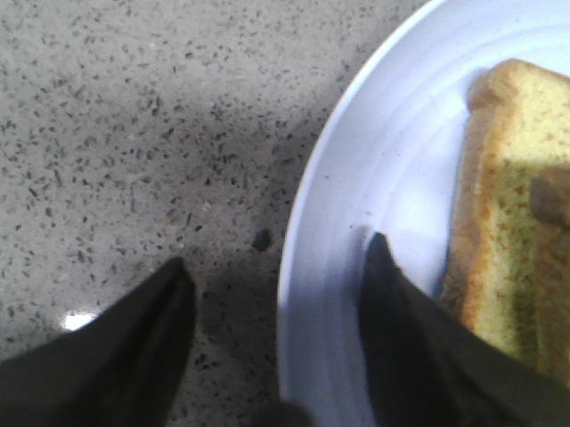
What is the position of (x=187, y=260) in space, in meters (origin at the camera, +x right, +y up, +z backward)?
(-0.030, -0.020, -0.132)

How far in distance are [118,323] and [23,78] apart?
9.3cm

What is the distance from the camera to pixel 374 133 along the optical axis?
129 millimetres

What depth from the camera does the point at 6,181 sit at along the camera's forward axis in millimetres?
130

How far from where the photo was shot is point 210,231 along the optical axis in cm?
13.4

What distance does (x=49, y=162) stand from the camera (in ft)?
0.433

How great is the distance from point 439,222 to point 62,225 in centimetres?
11.6

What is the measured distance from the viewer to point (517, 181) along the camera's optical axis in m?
0.122

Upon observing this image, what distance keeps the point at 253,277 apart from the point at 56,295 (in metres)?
0.057

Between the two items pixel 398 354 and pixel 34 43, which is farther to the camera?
pixel 34 43

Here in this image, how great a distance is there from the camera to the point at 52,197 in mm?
131

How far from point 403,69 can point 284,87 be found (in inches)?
1.55

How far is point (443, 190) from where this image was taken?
0.142 metres

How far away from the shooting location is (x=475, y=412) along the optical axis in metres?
0.065

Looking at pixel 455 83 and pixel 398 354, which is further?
pixel 455 83

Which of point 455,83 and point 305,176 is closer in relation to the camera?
point 305,176

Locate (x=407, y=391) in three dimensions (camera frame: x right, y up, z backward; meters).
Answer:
(0.024, -0.039, -0.086)

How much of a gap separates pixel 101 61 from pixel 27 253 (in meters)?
0.062

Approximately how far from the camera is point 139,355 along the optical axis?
0.085 metres

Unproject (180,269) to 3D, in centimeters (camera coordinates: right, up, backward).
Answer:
(-2.7, -1.9, -11.0)

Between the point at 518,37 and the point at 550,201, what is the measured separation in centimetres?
6.9
